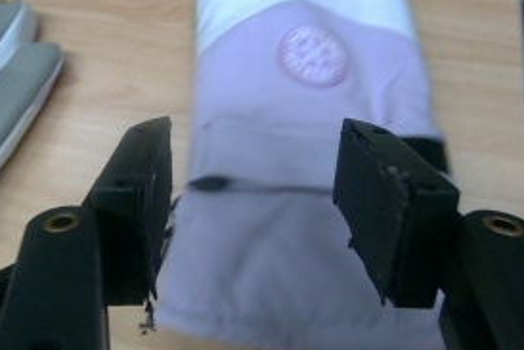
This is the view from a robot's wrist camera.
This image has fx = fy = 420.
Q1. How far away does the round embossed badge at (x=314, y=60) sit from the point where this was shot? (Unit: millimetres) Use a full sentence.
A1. The round embossed badge at (x=314, y=60) appears at a camera distance of 174 millimetres.

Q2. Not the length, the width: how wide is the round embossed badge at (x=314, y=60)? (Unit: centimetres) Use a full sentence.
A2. The true width of the round embossed badge at (x=314, y=60) is 3 centimetres.

